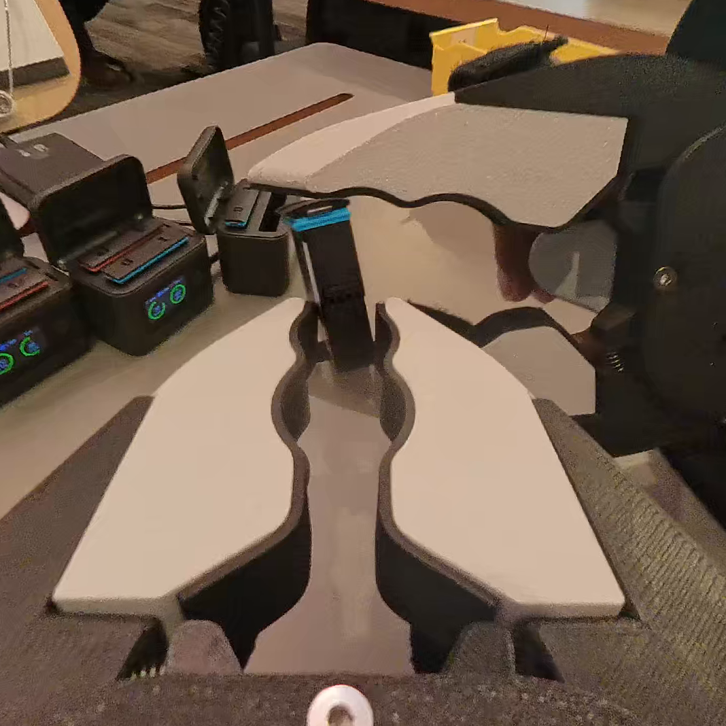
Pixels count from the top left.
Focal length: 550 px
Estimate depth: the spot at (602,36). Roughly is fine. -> In this image, the depth of the spot at (602,36) is roughly 61cm.
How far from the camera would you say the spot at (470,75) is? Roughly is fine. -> From the look of it, the spot at (470,75) is 15cm from the camera.
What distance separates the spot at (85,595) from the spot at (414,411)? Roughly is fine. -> The estimated distance from the spot at (414,411) to the spot at (85,595) is 5cm.
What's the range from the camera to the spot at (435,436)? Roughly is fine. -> Along the camera's viewing axis, the spot at (435,436) is 9cm out.
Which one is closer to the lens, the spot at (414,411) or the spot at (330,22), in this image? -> Between the spot at (330,22) and the spot at (414,411), the nearer to the camera turns out to be the spot at (414,411).
